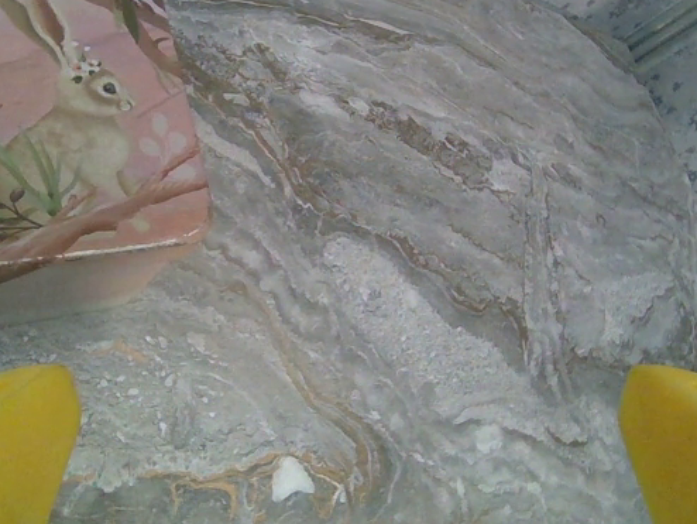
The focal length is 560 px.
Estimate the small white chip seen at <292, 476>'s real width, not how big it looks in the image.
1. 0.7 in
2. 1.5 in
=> 1.
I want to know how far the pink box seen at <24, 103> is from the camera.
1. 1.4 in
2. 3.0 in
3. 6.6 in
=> 3.
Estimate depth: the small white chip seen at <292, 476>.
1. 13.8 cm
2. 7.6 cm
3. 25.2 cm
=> 3.
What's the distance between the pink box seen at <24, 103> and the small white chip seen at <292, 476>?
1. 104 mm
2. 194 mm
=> 2.
